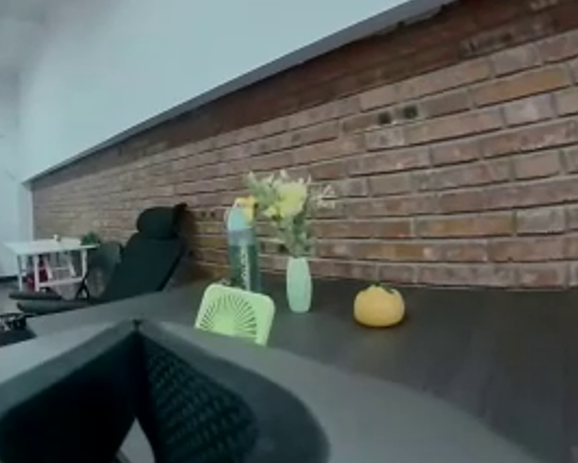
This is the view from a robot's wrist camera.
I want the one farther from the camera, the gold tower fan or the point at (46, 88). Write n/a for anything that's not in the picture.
n/a
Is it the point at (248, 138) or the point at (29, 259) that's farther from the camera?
the point at (29, 259)
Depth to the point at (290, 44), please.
about 0.89 m
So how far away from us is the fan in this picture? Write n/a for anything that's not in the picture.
about 0.47 m
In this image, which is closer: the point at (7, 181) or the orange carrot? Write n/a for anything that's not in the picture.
n/a
